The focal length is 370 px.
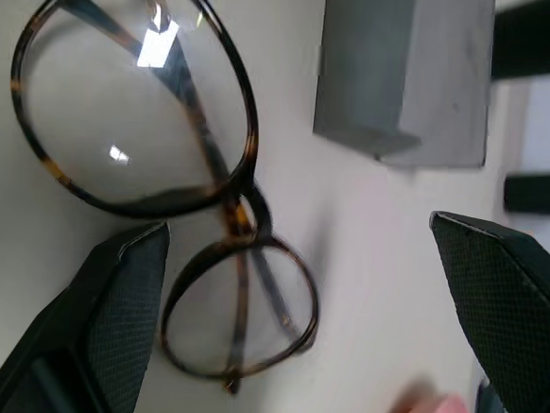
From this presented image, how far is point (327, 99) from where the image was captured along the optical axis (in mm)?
152

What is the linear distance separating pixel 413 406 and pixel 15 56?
0.977 feet

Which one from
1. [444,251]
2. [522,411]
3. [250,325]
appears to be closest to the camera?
[522,411]

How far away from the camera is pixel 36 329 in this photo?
0.057 m

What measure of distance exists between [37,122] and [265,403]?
12.5cm

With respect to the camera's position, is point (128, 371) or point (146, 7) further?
point (146, 7)

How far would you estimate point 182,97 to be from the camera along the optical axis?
108mm

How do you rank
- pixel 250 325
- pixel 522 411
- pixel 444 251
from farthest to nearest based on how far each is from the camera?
1. pixel 250 325
2. pixel 444 251
3. pixel 522 411

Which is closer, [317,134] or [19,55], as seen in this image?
[19,55]

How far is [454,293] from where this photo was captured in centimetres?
9.1

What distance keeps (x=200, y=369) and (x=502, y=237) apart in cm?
9.2

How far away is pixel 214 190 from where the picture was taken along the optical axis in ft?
0.382

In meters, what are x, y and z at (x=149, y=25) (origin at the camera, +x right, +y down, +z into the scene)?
(-0.034, -0.049, 0.099)

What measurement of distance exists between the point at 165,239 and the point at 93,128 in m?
0.033

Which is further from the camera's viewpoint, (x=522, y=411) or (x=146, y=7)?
(x=146, y=7)

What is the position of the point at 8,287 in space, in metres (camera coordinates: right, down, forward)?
(-0.057, 0.017, 0.077)

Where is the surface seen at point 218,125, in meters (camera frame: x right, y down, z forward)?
(-0.018, -0.025, 0.116)

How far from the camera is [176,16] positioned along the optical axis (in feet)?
0.341

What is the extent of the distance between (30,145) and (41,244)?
0.022 m

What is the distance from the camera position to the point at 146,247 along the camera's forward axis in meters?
0.081

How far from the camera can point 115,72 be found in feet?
0.306

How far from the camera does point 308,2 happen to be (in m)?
0.151

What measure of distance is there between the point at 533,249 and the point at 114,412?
0.082 metres
